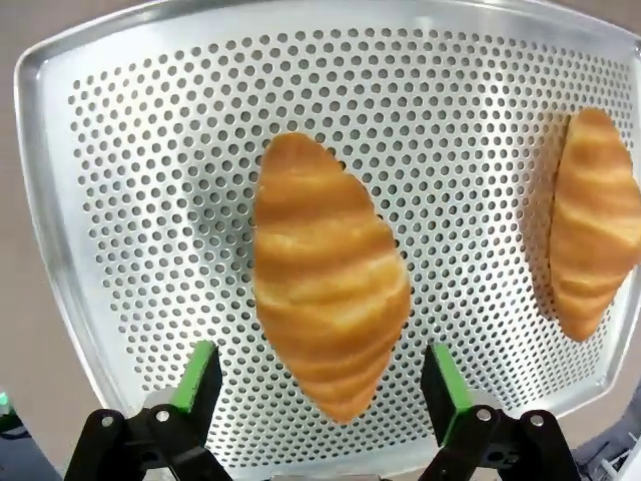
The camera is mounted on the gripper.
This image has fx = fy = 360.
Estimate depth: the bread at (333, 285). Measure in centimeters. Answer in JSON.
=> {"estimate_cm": 14}
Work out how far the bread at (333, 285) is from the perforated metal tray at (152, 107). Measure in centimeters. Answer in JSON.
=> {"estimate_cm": 12}
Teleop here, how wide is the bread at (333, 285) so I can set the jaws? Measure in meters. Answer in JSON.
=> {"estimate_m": 0.06}
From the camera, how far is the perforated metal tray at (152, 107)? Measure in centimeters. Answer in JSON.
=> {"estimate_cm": 15}
